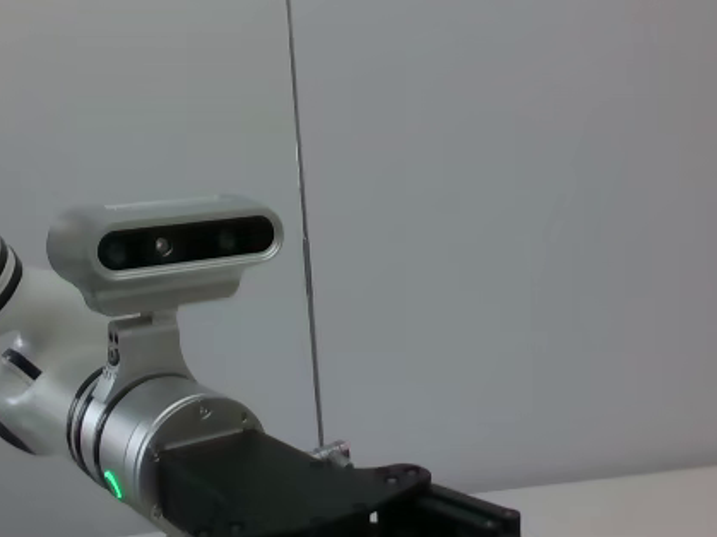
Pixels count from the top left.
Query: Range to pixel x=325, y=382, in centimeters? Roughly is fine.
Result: 84 centimeters.
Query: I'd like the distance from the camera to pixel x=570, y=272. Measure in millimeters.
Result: 860 millimeters.
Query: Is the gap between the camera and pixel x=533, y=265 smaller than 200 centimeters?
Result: Yes.
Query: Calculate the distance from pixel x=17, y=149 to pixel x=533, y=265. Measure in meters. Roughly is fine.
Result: 0.42 meters.
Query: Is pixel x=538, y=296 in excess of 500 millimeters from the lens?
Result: Yes.
